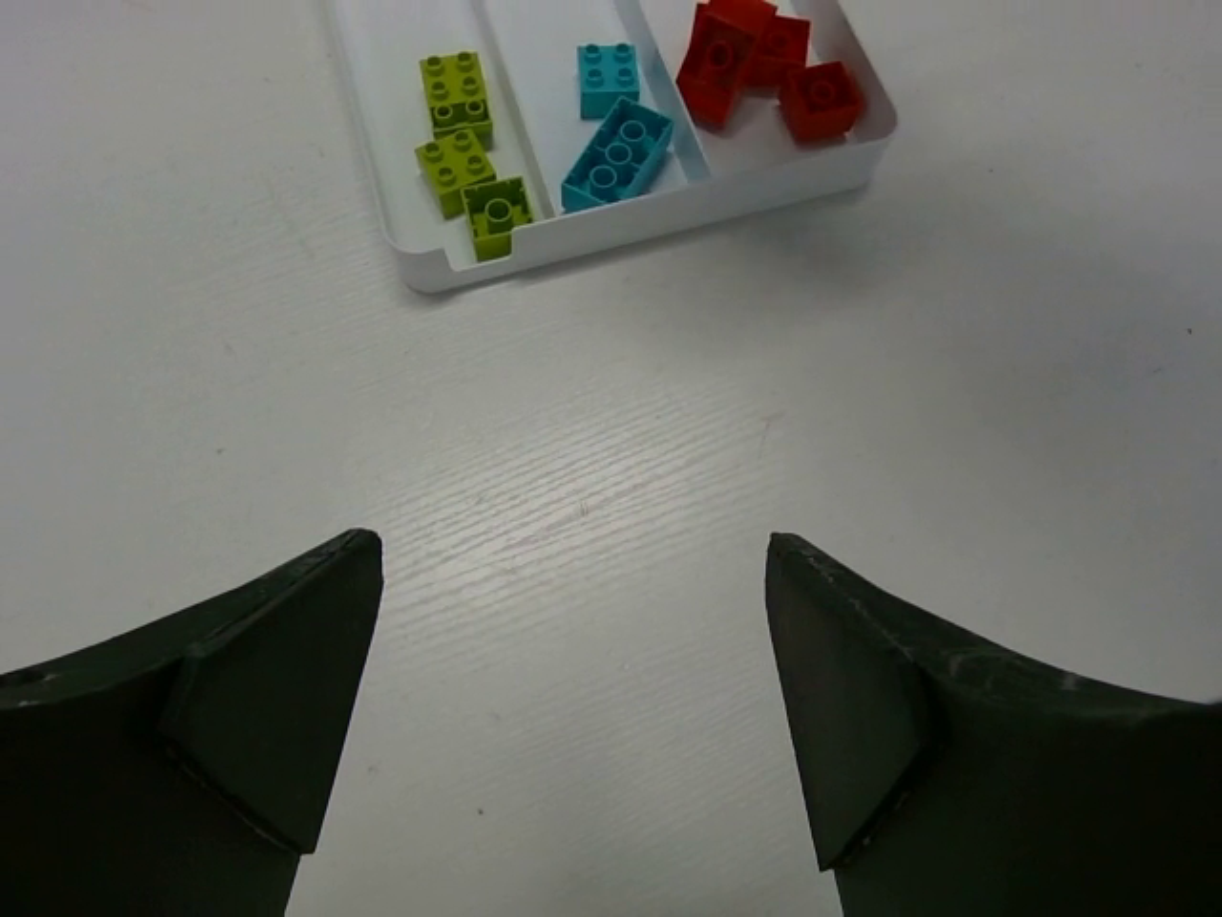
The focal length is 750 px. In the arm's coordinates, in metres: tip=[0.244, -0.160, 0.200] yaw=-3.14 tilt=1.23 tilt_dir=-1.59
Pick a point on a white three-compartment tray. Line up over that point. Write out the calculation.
White three-compartment tray: pixel (701, 167)
Where the gripper would land: (559, 651)
Offset right in the picture ~ 0.068 m
Offset up in the picture ~ 0.242 m
Picture right, in the arm's axes = (cos(yaw), sin(yaw)) = (cos(-3.14), sin(-3.14)) = (-1.000, -0.002)
Picture up, in the arm's axes = (-sin(yaw), cos(yaw)) = (0.002, -1.000)
Move = offset right * picture right + offset up * picture up = 0.068 * (-1.000, -0.002) + 0.242 * (0.002, -1.000) = (-0.068, -0.242) m
Goal = tip + move = (0.244, -0.160) + (-0.068, -0.242) = (0.176, -0.402) m
Length of the move = sqrt((-0.068)**2 + (-0.242)**2) = 0.251 m
Already lined up (within 0.02 m)? 0.251 >= 0.02, so no
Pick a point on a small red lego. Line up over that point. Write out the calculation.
Small red lego: pixel (821, 96)
Where the gripper would land: (559, 651)
Offset right in the picture ~ 0.134 m
Offset up in the picture ~ 0.289 m
Picture right, in the arm's axes = (cos(yaw), sin(yaw)) = (cos(-3.14), sin(-3.14)) = (-1.000, -0.002)
Picture up, in the arm's axes = (-sin(yaw), cos(yaw)) = (0.002, -1.000)
Move = offset right * picture right + offset up * picture up = 0.134 * (-1.000, -0.002) + 0.289 * (0.002, -1.000) = (-0.133, -0.289) m
Goal = tip + move = (0.244, -0.160) + (-0.133, -0.289) = (0.111, -0.449) m
Length of the move = sqrt((-0.133)**2 + (-0.289)**2) = 0.318 m
Already lined up (within 0.02 m)? 0.318 >= 0.02, so no
